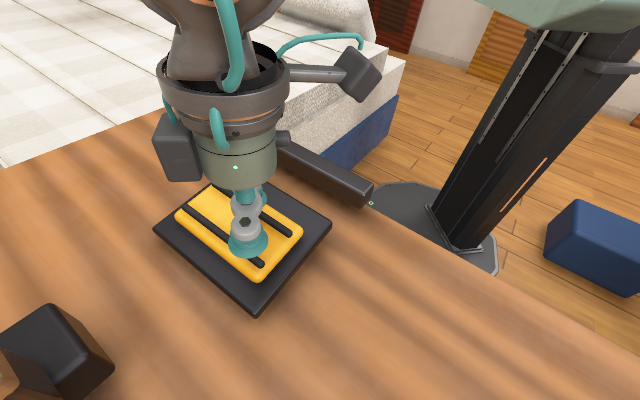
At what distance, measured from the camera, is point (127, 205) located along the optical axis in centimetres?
35.0

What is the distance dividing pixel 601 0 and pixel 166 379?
70.8 cm

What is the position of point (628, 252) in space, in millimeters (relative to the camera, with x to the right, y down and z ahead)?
(1266, 215, 1139)

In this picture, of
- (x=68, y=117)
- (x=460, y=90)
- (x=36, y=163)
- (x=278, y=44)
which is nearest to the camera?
(x=36, y=163)

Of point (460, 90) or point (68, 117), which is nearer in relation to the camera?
point (68, 117)

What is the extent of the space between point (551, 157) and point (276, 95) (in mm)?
838

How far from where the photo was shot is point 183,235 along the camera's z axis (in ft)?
0.99

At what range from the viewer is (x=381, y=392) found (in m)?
0.24

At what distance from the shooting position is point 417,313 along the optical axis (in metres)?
0.29

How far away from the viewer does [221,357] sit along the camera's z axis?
0.24 meters

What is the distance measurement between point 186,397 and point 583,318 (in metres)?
1.56

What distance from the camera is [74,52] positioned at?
958 mm

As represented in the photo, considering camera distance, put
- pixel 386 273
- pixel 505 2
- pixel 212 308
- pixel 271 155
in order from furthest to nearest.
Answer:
1. pixel 505 2
2. pixel 386 273
3. pixel 212 308
4. pixel 271 155

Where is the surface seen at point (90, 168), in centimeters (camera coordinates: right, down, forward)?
(-32.2, -4.4, 38.9)

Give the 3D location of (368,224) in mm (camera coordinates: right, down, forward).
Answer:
(64, 32, 364)

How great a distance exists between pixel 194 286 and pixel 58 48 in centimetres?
120.9

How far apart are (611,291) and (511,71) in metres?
1.22

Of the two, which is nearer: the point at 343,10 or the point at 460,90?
the point at 343,10

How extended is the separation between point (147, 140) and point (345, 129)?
37.37 inches

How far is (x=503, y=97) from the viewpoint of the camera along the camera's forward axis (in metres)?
0.76

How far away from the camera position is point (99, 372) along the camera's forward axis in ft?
0.64

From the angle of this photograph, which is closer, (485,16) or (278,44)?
(278,44)

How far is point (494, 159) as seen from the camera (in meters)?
0.80
